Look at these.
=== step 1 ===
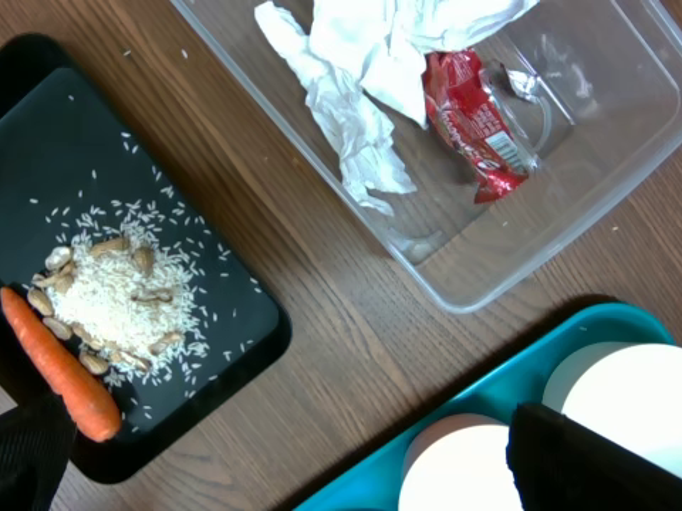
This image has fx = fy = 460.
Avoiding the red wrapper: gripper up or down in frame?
down

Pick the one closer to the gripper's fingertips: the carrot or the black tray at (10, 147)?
the carrot

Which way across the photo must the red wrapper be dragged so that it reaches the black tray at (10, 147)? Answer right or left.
left

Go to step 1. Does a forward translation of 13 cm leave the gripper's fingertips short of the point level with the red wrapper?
yes

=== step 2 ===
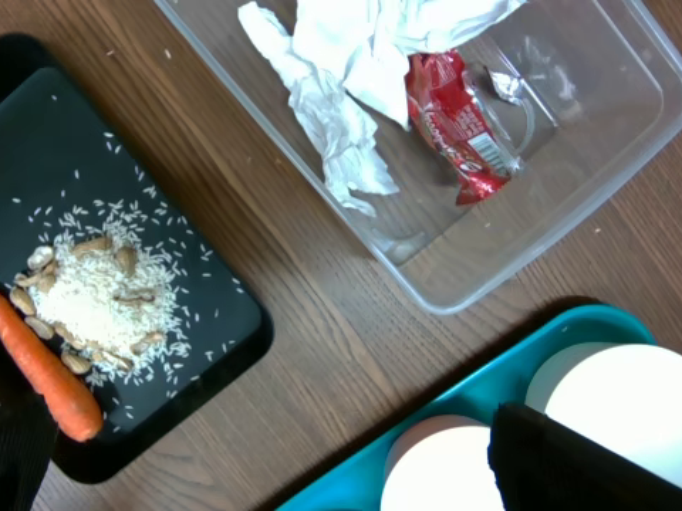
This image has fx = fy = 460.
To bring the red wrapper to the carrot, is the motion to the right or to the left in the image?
left

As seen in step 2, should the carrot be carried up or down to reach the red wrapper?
up

